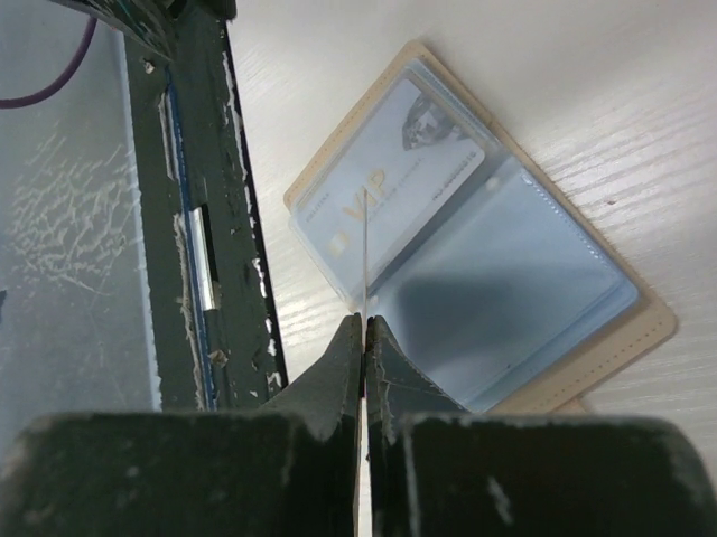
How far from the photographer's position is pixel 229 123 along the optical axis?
0.31 metres

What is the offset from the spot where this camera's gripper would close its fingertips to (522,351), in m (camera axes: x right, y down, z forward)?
(0.057, 0.012, 0.022)

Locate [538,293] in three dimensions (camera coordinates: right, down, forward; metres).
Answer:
(0.063, 0.009, 0.168)

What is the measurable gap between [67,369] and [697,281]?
45.2 cm

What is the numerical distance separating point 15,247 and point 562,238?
1.887ft

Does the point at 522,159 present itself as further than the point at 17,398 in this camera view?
No

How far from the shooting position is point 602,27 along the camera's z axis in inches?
6.68

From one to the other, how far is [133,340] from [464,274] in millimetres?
264

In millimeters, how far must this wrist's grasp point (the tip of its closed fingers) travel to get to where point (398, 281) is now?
62

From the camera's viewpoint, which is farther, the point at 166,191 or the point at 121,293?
the point at 121,293

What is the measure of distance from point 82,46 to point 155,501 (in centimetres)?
48.7

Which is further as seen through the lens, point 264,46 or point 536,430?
point 264,46

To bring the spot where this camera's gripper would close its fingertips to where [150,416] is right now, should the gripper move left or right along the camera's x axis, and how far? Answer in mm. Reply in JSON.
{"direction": "left", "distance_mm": 17}

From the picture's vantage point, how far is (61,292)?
0.44 metres

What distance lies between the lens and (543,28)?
183 mm

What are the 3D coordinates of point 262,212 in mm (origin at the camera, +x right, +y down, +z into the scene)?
(-55, -32, 280)

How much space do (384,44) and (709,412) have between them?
19.9 cm

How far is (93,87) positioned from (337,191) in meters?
0.34

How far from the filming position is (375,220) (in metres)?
0.21

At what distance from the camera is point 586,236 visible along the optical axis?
16.0 cm

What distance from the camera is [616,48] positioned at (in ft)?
0.54

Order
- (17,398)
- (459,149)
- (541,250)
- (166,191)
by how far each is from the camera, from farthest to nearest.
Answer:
(17,398), (166,191), (459,149), (541,250)

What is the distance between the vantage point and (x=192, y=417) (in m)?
0.03

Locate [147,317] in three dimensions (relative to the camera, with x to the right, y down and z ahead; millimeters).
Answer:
(-147, 34, 341)

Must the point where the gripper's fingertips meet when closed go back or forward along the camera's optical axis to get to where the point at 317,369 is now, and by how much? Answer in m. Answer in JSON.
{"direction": "back", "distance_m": 0.051}

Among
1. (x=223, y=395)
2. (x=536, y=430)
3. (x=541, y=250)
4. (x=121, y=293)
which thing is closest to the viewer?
(x=536, y=430)

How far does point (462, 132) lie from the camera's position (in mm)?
191
